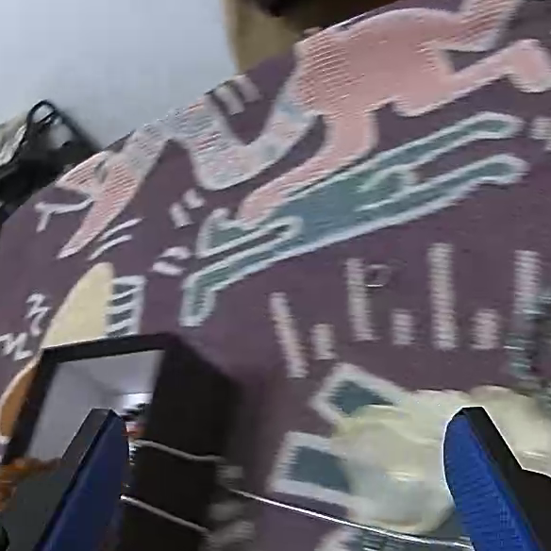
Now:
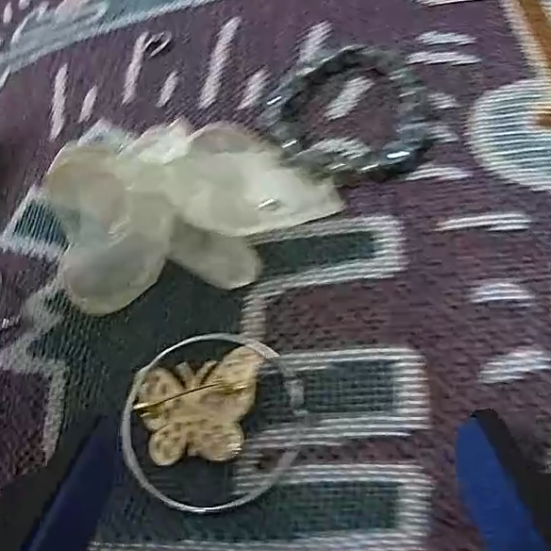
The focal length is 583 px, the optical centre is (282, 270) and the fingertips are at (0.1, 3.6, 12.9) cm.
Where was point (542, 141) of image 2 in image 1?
out of view
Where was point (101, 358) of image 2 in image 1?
out of view
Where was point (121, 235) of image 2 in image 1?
[407, 483]
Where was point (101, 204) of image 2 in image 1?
[381, 454]
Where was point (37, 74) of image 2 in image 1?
[249, 298]
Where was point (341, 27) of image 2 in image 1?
[546, 255]
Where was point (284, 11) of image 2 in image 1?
[488, 236]
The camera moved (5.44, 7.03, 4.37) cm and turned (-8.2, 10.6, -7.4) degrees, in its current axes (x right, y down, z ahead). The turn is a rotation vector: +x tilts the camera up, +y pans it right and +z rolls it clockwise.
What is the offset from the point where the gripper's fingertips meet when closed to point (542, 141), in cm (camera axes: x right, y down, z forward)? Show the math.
Same point in image 1: out of view, so can't triangulate
Estimated depth: about 17.3 cm
Right of the camera: about 8.5 cm
Down from the camera: about -4.2 cm
Offset = (right, down, depth) - fingertips = (8.5, -4.2, 17.3) - (0.1, 3.6, 12.9) = (8.4, -7.8, 4.4) cm
Is that point where the fingertips would close? no
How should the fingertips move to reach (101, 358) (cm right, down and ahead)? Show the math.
Same point in image 1: out of view, so can't triangulate
Estimated depth: about 17.6 cm
Right of the camera: about -5.7 cm
Down from the camera: about 2.8 cm
Offset = (right, down, depth) - fingertips = (-5.7, 2.8, 17.6) - (0.1, 3.6, 12.9) = (-5.8, -0.8, 4.7) cm
Is that point where the fingertips would close? no
